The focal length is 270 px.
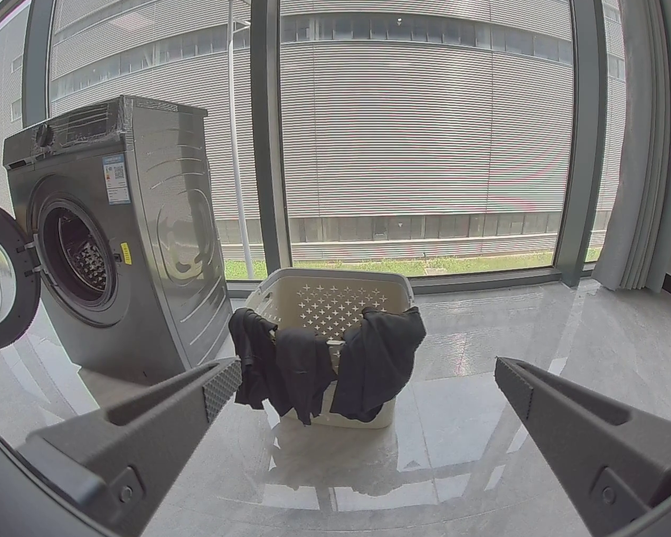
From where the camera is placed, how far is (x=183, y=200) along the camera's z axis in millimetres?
729

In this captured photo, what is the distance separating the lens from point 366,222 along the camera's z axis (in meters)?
1.206

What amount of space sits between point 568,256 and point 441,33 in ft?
4.109

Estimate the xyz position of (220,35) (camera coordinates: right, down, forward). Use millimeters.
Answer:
(-510, -940, 850)

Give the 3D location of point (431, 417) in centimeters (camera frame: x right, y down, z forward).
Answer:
(25.1, 41.9, 69.4)

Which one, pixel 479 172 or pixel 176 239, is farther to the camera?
pixel 479 172

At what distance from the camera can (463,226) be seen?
1192 millimetres

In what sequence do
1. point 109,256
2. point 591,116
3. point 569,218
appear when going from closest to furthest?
point 109,256
point 591,116
point 569,218

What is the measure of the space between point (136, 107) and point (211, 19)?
0.767 metres

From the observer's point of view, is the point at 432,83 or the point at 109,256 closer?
the point at 109,256

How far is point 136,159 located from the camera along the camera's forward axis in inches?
20.29

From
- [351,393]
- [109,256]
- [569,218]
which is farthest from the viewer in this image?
[569,218]

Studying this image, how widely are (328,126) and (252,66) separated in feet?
1.252

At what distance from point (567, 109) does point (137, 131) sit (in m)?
1.669

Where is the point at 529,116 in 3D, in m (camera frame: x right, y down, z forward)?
(0.874, -0.662, 0.930)

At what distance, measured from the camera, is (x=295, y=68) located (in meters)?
0.921

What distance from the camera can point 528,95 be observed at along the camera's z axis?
2.910ft

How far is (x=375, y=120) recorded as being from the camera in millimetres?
1001

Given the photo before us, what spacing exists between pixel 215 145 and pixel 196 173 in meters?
0.357

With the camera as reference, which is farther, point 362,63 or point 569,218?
point 569,218

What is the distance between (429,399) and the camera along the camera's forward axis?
29.46 inches

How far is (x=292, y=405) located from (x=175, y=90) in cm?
127.9

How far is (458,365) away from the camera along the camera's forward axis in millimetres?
850
